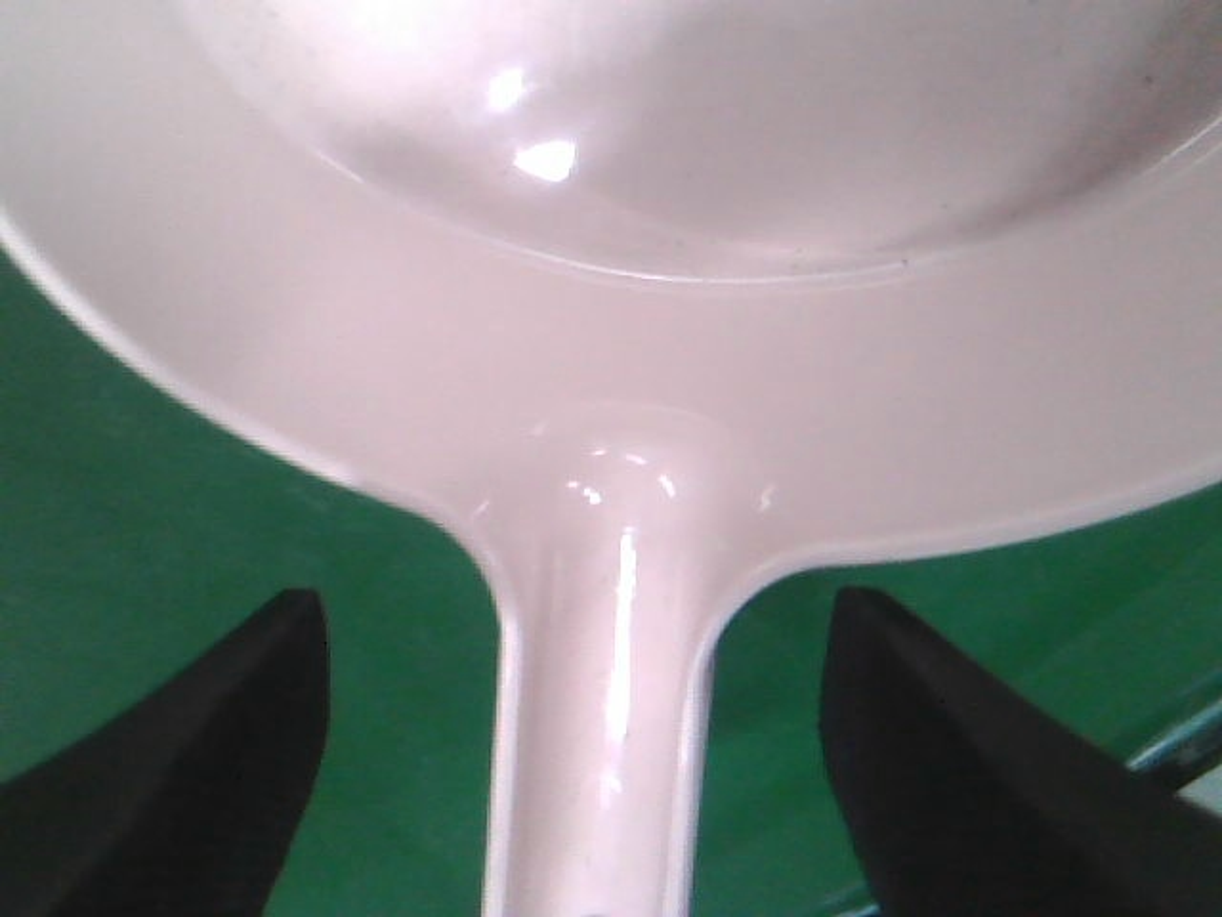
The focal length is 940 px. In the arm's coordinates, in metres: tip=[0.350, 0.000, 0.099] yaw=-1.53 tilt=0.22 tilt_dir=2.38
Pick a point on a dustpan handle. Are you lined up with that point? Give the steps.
Dustpan handle: at (602, 726)
Spot straight below the gripper: (591, 621)
Error right in the picture ≈ 0.002 m
Error up in the picture ≈ -0.015 m
Picture right, in the arm's axes = (cos(yaw), sin(yaw)) = (cos(-1.53), sin(-1.53)) = (0.041, -0.999)
Picture up, in the arm's axes = (-sin(yaw), cos(yaw)) = (0.999, 0.041)
Move = error right × picture right + error up × picture up = 0.002 × (0.041, -0.999) + (-0.015) × (0.999, 0.041) = (-0.015, -0.003) m
New position = tip + move = (0.350, 0.000) + (-0.015, -0.003) = (0.335, -0.003) m
Length of the move = √((-0.015)² + (-0.003)²) = 0.015 m
Lined up (within 0.02 m)? 0.015 < 0.02, so yes
